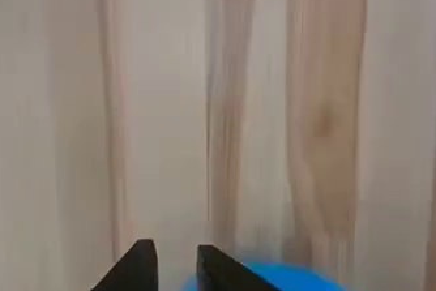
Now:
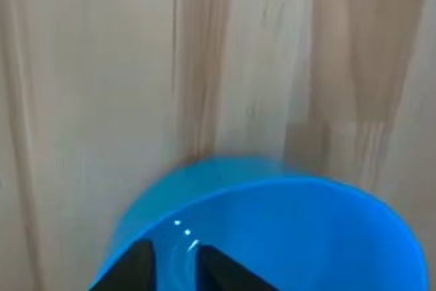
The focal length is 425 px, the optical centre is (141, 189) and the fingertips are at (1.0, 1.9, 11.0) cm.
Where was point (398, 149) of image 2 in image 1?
[361, 256]
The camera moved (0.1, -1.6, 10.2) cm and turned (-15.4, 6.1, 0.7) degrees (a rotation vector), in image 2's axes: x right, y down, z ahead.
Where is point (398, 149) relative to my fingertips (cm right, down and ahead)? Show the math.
Match in image 1: (361, 256)
Lens distortion: small
Corrected for the turn = (361, 256) rotated by (15.4, -6.1, -0.7) degrees = (305, 138)
Parallax in x = 305 - 398 = -93 px
Pixels from centre = 305 - 141 = 164 px
Depth = (focal length · move right - pixels from centre · move ahead) / parallax = (425 · 0.1 - 164 · 10.2) / (-93) = (42.5 - 1672.8) / (-93) = -1630.3 / (-93) = 17.5 cm
Right of the camera = (x - centre x) · depth / focal length = (398 - 141) · 17.5 / 425 = 10.6 cm
Down from the camera = (y - centre y) · depth / focal length = (149 - 189) · 17.5 / 425 = -1.6 cm
From the fingertips = (right, down, depth) - fingertips = (10.6, -1.6, 17.5) - (1.0, 1.9, 11.0) = (9.6, -3.5, 6.5) cm
Would the fingertips close on that exact spot? no
